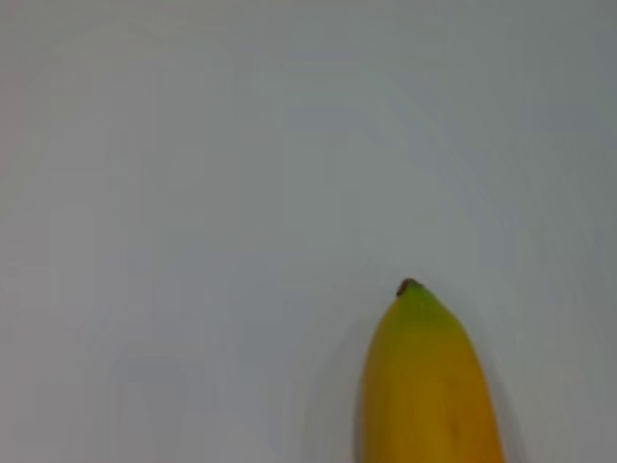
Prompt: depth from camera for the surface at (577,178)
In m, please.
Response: About 0.314m.

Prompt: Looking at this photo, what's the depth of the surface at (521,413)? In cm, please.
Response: About 24.6cm from the camera.

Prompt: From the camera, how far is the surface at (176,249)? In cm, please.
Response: That's 28.0cm.

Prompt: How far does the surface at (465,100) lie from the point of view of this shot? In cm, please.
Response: It's roughly 34.2cm from the lens.

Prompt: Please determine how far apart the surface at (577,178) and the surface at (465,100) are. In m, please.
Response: Best guess: 0.061m.

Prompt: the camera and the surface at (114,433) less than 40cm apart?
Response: yes

